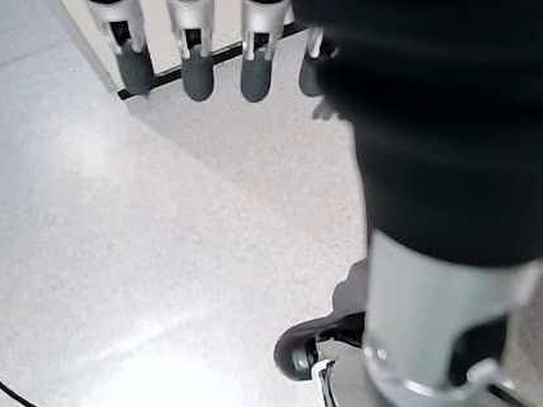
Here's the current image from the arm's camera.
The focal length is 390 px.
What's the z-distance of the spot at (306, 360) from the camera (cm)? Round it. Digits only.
46
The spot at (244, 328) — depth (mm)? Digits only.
524
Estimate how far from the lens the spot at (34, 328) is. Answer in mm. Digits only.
522
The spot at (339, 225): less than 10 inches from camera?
Nope.
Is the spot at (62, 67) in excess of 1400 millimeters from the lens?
Nope.
